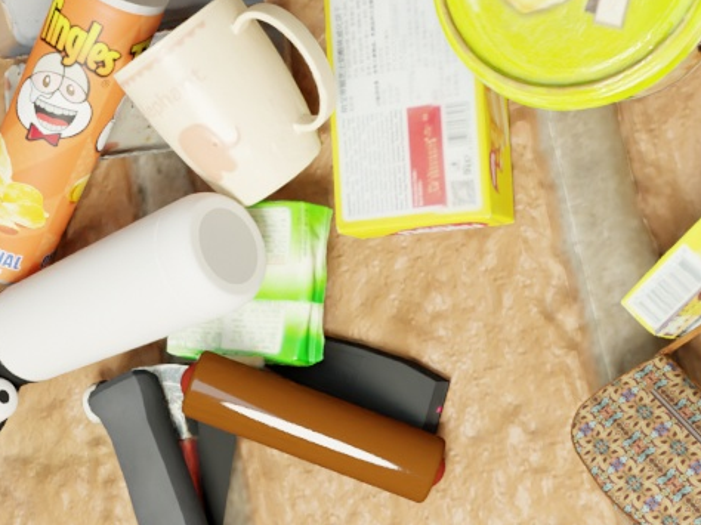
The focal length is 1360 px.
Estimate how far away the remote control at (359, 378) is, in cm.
78.7
